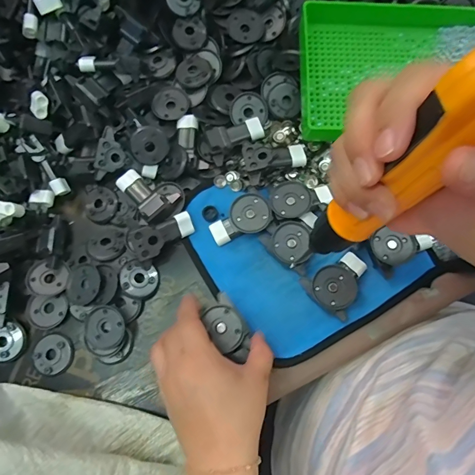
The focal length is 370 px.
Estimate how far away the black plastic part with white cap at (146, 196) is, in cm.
39.6
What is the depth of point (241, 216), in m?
0.38
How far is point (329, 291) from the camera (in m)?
0.36
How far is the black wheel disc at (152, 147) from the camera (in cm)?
40.5
